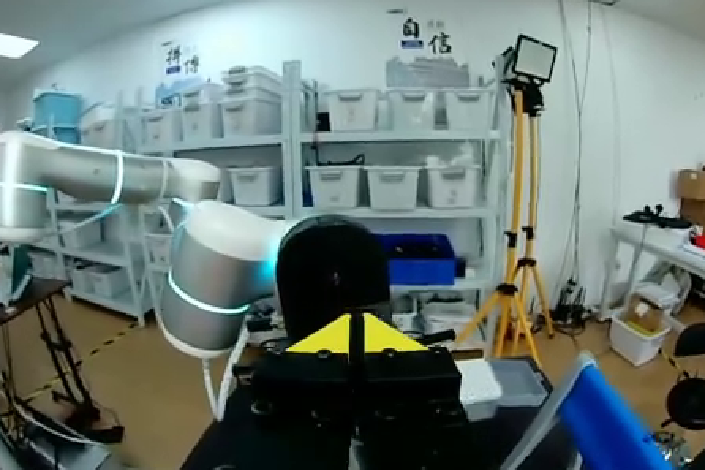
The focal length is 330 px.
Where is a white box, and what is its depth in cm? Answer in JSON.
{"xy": [392, 182], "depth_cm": 172.0}
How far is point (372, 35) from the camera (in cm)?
221.9
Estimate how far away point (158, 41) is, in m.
2.398
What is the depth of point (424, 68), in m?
2.198
